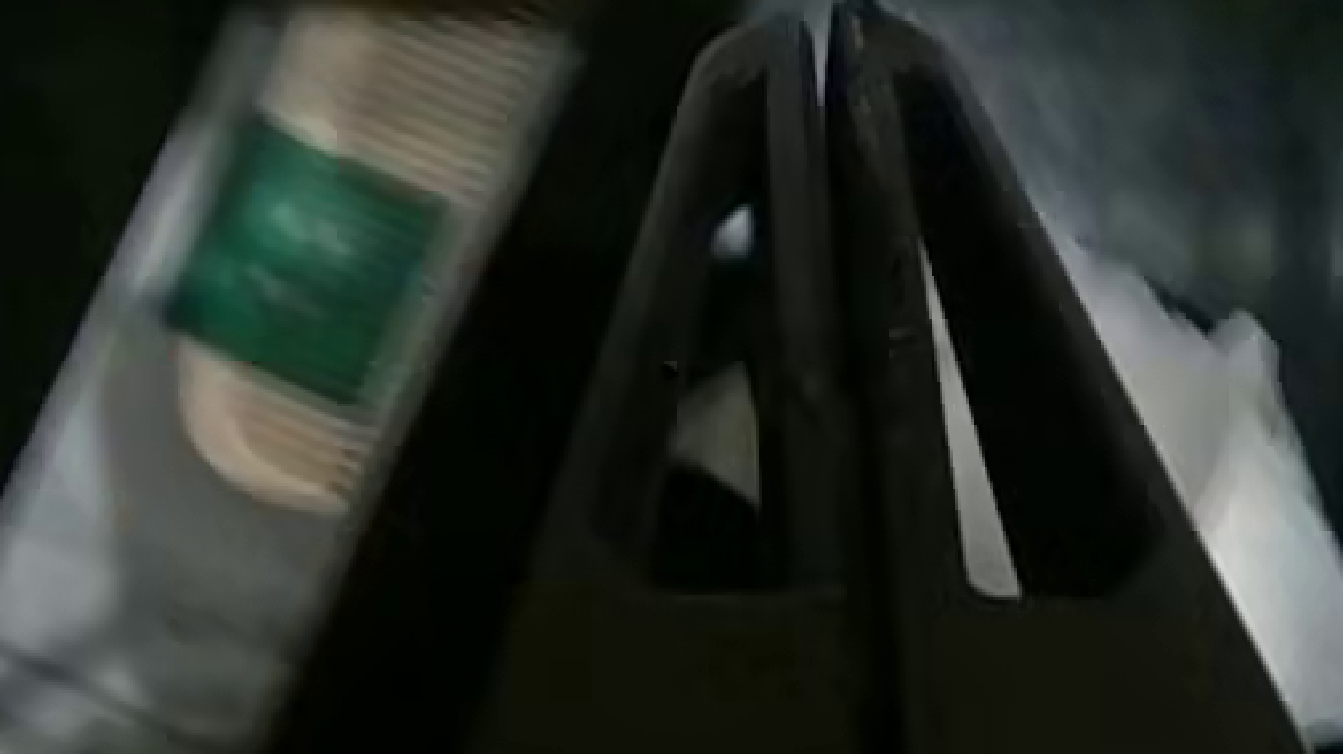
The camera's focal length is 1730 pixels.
Prompt: Would you mind estimating how wide the green label at (x=317, y=242) is, in inches? Round it.
Response: 1 inch

Prompt: How far away does the green label at (x=317, y=242) sit from the point where this was shot?
A: 8 inches B: 5 inches
Response: A

